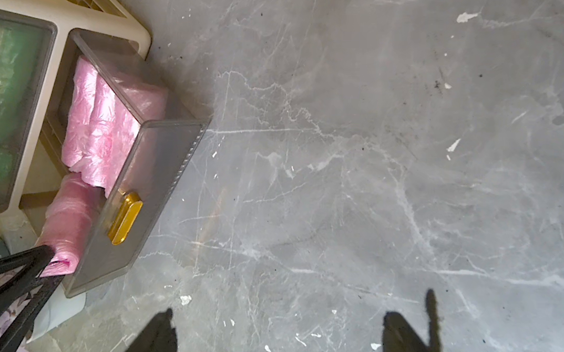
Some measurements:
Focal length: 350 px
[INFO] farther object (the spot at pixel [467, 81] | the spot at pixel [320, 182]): The spot at pixel [320, 182].
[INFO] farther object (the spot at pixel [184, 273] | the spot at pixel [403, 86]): The spot at pixel [184, 273].
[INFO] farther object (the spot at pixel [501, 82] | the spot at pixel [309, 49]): The spot at pixel [309, 49].
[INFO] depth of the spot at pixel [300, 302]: 10.8 inches.
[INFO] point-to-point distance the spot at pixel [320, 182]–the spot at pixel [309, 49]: 3.5 inches.
